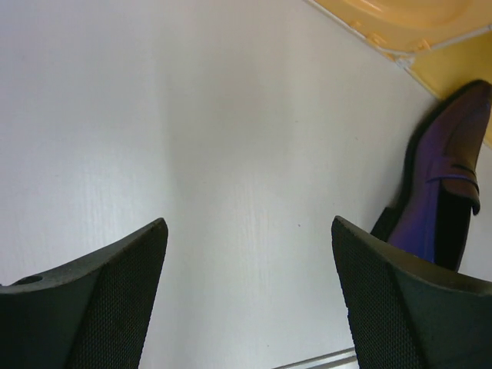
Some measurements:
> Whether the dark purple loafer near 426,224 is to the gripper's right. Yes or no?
yes
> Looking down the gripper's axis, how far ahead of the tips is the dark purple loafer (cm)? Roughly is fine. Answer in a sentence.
For the fingertips to be even with the dark purple loafer, the arm must advance 12cm.
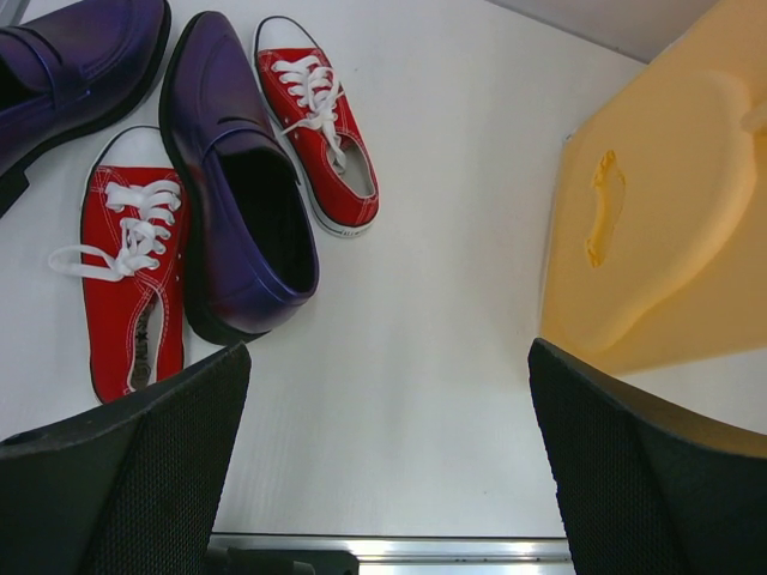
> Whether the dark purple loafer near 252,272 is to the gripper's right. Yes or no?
no
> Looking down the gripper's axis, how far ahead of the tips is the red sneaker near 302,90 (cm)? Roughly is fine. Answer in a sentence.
For the fingertips to be even with the red sneaker near 302,90, the arm must advance 36cm.
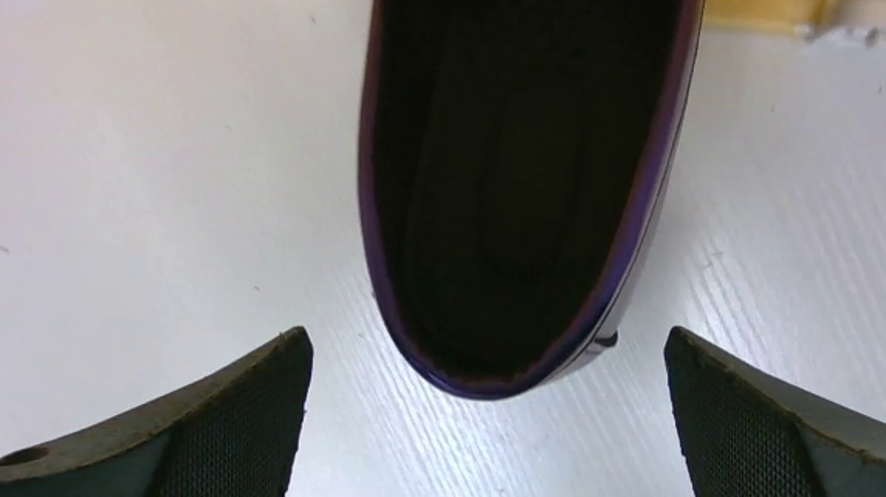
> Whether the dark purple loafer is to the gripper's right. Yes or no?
yes
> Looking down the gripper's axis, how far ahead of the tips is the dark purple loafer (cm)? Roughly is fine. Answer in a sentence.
For the fingertips to be even with the dark purple loafer, the arm must advance 11cm.
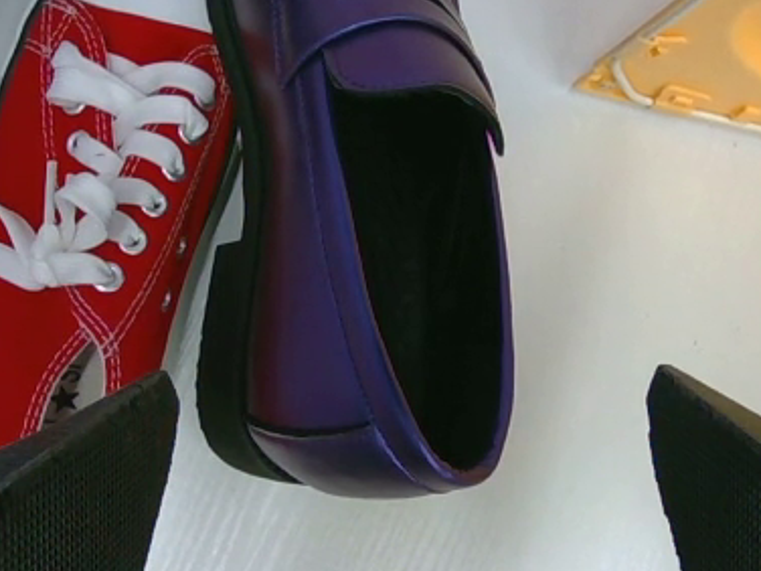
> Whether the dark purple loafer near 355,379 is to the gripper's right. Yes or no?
no
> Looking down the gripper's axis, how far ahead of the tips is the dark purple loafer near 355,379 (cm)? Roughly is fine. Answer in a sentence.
For the fingertips to be even with the dark purple loafer near 355,379, the arm must advance 4cm.
